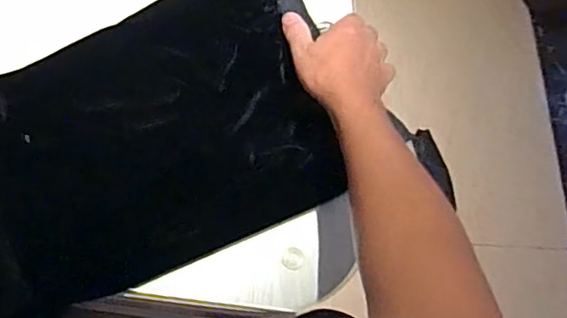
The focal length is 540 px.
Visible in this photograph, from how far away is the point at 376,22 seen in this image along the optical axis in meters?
1.443

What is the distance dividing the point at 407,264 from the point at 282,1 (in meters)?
0.362

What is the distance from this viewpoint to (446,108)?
1424 millimetres

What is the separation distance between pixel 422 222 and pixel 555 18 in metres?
1.322

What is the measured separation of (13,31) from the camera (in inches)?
27.06

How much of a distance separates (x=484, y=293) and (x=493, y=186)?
3.382 ft

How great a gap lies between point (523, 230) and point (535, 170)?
0.522 ft

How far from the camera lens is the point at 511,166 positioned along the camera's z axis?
138.4 centimetres

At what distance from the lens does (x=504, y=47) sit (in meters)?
1.551

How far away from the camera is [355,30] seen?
597 millimetres

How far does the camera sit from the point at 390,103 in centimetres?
139.4

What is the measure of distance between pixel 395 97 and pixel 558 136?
16.19 inches

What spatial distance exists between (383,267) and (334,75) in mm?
205

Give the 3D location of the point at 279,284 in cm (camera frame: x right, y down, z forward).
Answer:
(-0.7, 13.4, 57.8)

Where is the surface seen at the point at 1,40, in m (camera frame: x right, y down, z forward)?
(-0.386, -0.163, 0.680)

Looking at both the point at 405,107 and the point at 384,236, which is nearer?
the point at 384,236

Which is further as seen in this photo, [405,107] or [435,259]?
[405,107]

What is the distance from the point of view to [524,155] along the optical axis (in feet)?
4.611

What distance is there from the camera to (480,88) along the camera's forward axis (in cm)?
147.9

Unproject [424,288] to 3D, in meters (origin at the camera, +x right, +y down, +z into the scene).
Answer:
(0.093, 0.089, 0.389)
